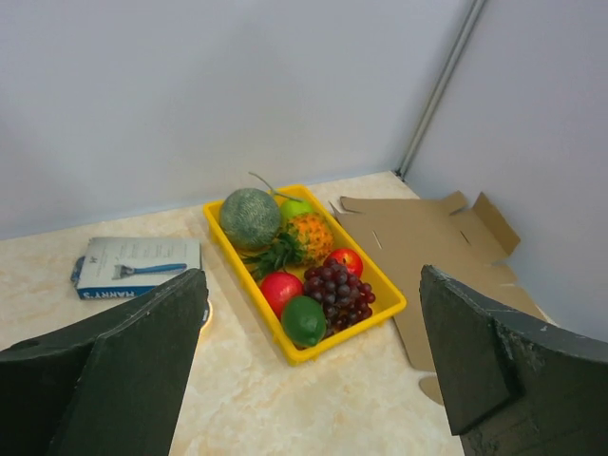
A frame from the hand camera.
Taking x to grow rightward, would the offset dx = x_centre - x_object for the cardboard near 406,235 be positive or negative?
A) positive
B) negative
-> B) negative
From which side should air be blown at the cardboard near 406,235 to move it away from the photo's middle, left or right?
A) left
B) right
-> A) left
